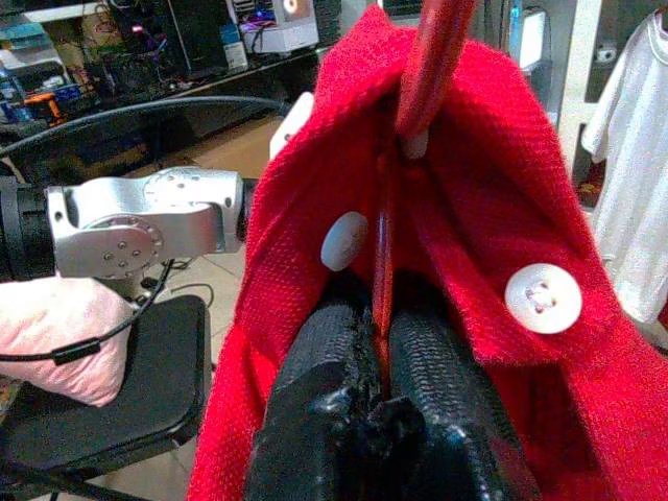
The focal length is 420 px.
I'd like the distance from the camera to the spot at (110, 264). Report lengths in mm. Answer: 275 mm
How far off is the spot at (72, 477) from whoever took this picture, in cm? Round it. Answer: 69 cm
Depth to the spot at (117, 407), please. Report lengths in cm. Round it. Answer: 76 cm
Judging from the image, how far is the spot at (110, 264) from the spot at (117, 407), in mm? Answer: 606 mm
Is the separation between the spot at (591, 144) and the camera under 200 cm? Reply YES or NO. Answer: YES
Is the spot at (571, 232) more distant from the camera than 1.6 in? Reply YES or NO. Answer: YES
